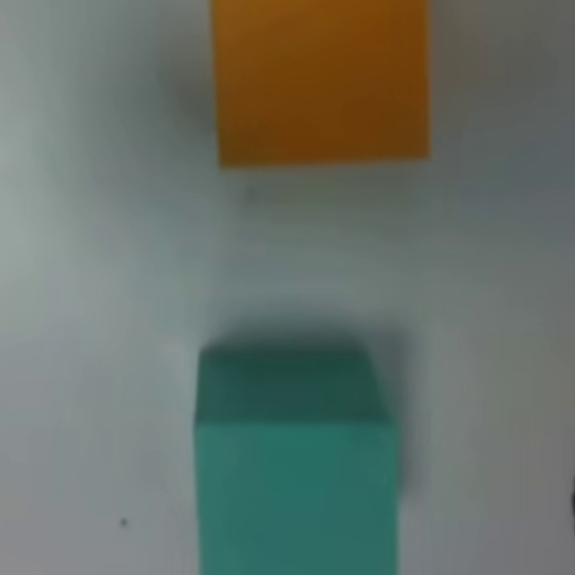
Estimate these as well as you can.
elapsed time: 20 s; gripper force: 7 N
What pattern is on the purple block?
No block is purple, and none is patterned.
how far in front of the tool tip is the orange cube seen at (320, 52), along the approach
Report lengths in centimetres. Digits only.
9.0
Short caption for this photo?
Two colored blocks on a pale surface
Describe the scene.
An orange block and a teal block sit on a plain, pale grey surface, both cut off by the photo's edges. The image is slightly blurry, with soft shadows around the blocks. A small dark speck is visible on the surface, and part of something dark shows at the right edge.
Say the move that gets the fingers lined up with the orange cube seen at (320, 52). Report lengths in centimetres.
right 3.1, up 1.6
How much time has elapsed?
20 s
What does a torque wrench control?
How tightly a fastener is turned
